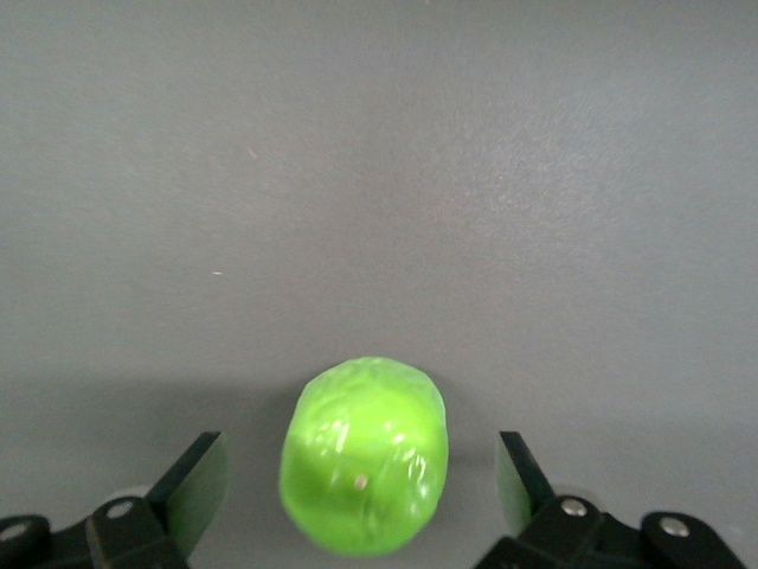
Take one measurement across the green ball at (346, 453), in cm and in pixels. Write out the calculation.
Physical size ≈ 6.0 cm
Opposite edges: (284, 447), (446, 465)
Size in the image = √((446 − 284)² + (465 − 447)²) = 163 px
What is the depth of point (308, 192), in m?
0.235
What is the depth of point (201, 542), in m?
0.229
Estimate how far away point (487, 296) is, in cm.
23.3
